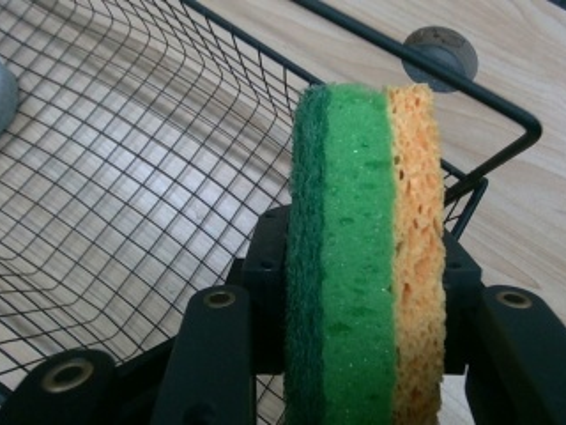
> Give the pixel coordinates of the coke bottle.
I don't see the coke bottle anywhere in the frame.
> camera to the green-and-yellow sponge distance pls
6.3 cm
